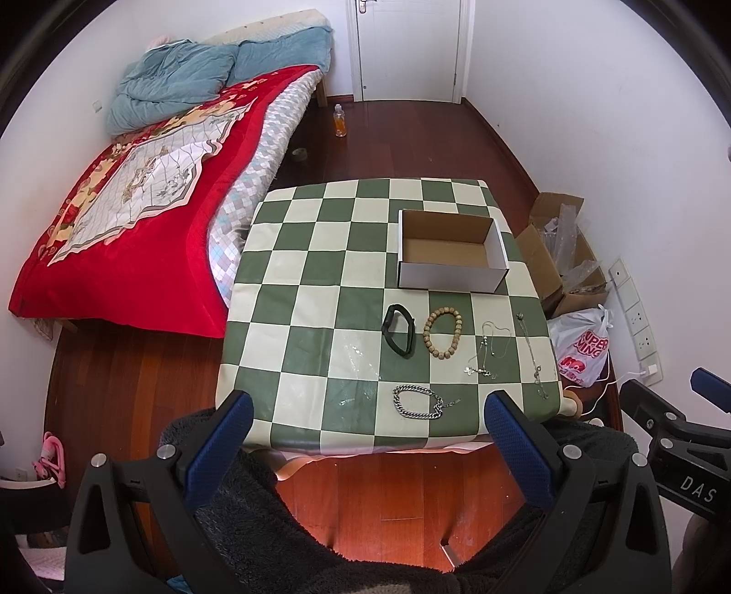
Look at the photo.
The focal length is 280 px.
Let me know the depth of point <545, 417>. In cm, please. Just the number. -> 36.0
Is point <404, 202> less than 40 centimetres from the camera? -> No
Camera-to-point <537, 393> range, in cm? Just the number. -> 37.2
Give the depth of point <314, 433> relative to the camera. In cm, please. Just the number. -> 36.5
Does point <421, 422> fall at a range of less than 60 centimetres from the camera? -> Yes
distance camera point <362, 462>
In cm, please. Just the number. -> 72.0
